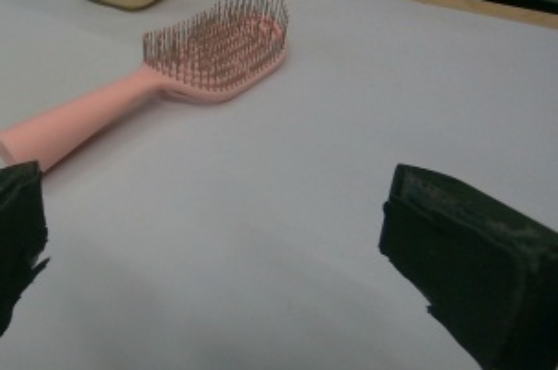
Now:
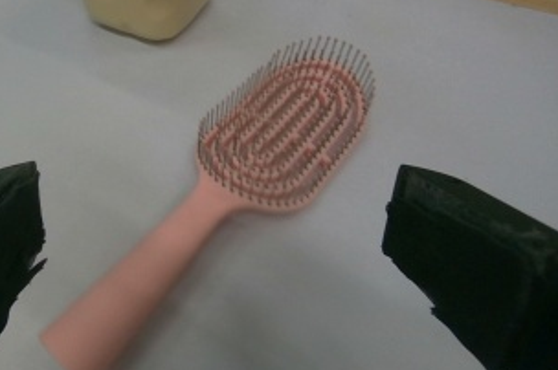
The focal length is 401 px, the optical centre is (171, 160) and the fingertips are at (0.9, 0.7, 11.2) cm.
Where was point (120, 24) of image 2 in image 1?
out of view
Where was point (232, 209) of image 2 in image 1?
[161, 84]
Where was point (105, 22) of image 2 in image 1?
out of view
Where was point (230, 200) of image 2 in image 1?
[161, 79]
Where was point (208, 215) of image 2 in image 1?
[140, 87]
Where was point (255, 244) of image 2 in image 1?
[180, 120]
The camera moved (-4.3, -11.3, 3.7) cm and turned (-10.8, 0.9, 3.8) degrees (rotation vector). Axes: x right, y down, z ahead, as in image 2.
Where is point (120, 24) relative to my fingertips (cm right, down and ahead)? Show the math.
In image 1: out of view, so can't triangulate
Estimated depth ≈ 29.0 cm
Right of the camera = (x − centre x) × depth / focal length = (120 − 171) × 29.0 / 401 = -3.7 cm
Down from the camera = (y − centre y) × depth / focal length = (24 − 160) × 29.0 / 401 = -9.8 cm
Offset = (right, down, depth) − fingertips = (-3.7, -9.8, 29.0) − (0.9, 0.7, 11.2) = (-4.6, -10.5, 17.8) cm
If I closed now, would that point be between the fingertips? no
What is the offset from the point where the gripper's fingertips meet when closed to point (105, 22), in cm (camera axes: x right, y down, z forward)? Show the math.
In image 1: out of view, so can't triangulate
Estimated depth ≈ 29.7 cm
Right of the camera = (x − centre x) × depth / focal length = (105 − 171) × 29.7 / 401 = -4.9 cm
Down from the camera = (y − centre y) × depth / focal length = (22 − 160) × 29.7 / 401 = -10.2 cm
Offset = (right, down, depth) − fingertips = (-4.9, -10.2, 29.7) − (0.9, 0.7, 11.2) = (-5.8, -10.9, 18.5) cm
If I closed now, would that point be between the fingertips? no
